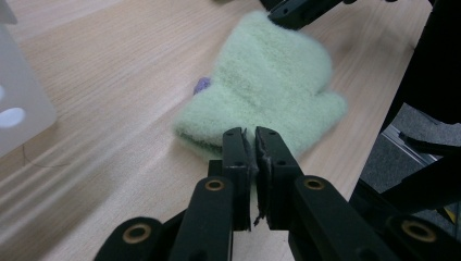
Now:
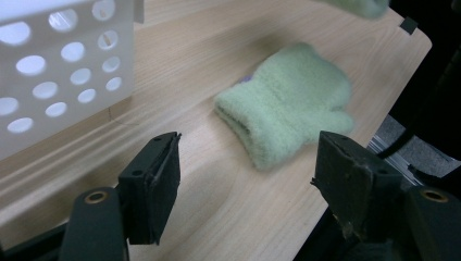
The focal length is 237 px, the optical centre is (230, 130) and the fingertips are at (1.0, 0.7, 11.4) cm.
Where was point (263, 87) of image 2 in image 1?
[231, 93]
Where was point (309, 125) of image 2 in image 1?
[298, 131]
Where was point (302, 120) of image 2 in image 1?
[288, 127]
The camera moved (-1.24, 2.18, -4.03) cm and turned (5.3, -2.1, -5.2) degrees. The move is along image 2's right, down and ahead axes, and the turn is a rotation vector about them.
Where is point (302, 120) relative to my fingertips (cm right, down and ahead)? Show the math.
In image 1: (288, 127)
Lens distortion: small
Corrected for the turn = (288, 127) rotated by (-5.3, 2.1, 5.2) degrees = (297, 155)
Parallax in y = 155 - 120 = 35 px
Pixels from centre = 155 - 130 = 25 px
Depth = (focal length × move down - pixels from centre × move ahead) / parallax = (237 × 2.18 - 25 × (-4.03)) / 35 = (516.66 - (-100.75)) / 35 = 617.41 / 35 = 17.6 cm
Right of the camera = (x - centre x) × depth / focal length = (302 - 230) × 17.6 / 237 = 5.3 cm
Down from the camera = (y - centre y) × depth / focal length = (120 - 130) × 17.6 / 237 = -0.7 cm
From the fingertips = (right, down, depth) - fingertips = (5.3, -0.7, 17.6) - (1.0, 0.7, 11.4) = (4.3, -1.4, 6.2) cm
Between the fingers? no
